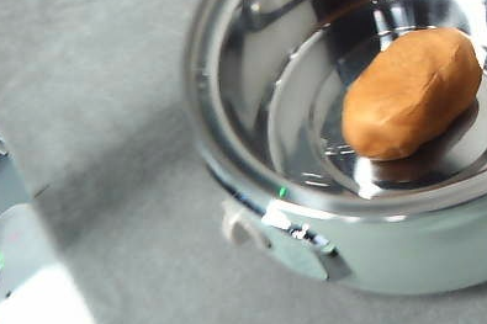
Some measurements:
[request] The potato is how far from the camera?
[reply] approx. 31.1 cm
[request] Compute the real length of the potato.
[reply] approx. 9.0 cm
[request] Can you tell whether the potato is broader than 3.2 cm? (yes/no)
[reply] yes
